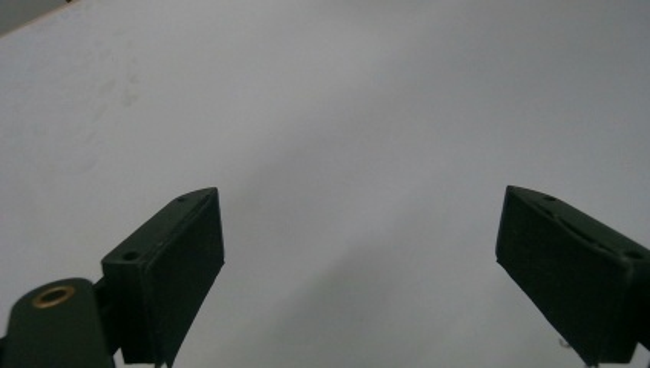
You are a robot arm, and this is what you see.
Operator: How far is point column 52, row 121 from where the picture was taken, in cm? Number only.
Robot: 23.3
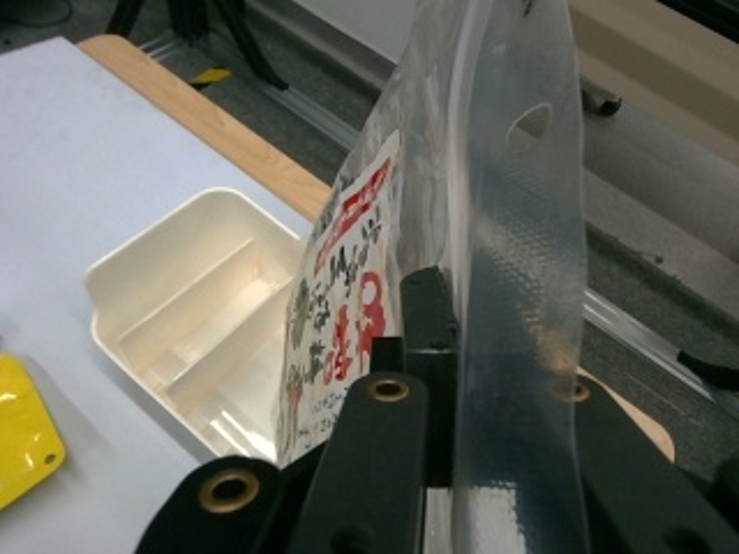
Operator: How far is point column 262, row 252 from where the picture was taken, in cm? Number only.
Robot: 42.2
